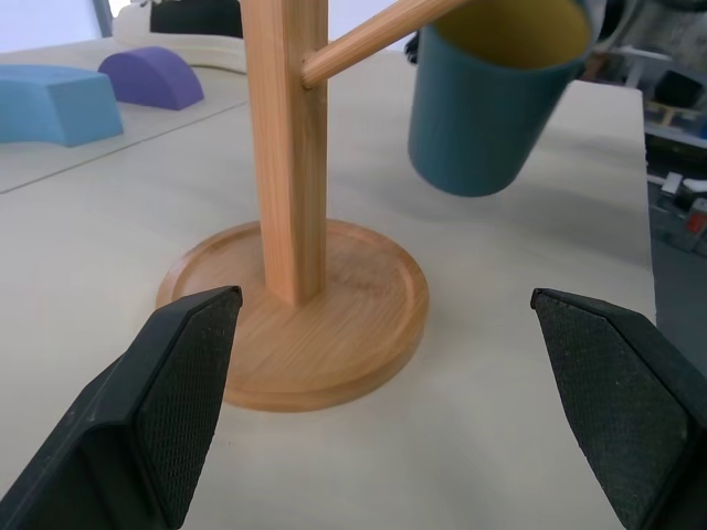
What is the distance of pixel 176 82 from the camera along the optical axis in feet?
1.424

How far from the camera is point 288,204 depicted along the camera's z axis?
16.9 cm

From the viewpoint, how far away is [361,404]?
0.169 metres

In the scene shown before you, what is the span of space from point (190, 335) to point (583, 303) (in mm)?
72

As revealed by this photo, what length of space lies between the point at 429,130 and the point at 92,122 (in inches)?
11.54

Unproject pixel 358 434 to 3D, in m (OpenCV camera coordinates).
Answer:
(0.001, 0.061, 0.158)

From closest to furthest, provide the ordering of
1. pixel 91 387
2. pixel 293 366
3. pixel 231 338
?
pixel 91 387 < pixel 231 338 < pixel 293 366

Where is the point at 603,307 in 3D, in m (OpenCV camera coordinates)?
(0.046, 0.007, 0.079)

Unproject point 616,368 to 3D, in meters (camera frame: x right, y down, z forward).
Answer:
(0.043, 0.017, 0.071)

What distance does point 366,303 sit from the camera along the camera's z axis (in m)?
0.203

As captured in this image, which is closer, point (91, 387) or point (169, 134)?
point (91, 387)

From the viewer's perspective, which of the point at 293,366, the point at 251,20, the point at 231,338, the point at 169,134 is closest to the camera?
the point at 231,338

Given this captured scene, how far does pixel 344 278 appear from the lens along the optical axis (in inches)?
8.56

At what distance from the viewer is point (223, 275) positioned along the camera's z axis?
213mm

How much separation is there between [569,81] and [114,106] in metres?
0.354

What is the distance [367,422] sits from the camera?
6.42 inches

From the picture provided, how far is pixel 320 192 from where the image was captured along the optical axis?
178 millimetres

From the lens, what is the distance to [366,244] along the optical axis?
0.243 meters

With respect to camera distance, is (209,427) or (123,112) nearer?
(209,427)

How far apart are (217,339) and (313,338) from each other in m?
0.100

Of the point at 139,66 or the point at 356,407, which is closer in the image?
the point at 356,407

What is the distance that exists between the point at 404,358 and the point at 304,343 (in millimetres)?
43

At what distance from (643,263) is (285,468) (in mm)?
240
